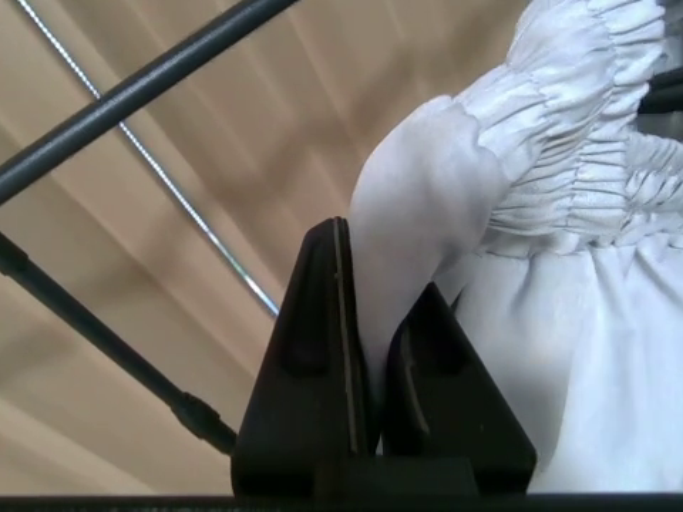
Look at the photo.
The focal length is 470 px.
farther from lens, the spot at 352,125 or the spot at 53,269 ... the spot at 352,125
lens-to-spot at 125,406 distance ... 79.1 centimeters
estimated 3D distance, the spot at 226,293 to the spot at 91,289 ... 19.9 centimeters
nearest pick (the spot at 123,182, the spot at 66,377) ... the spot at 123,182
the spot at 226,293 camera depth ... 74.2 centimeters
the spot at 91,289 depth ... 65.7 centimeters
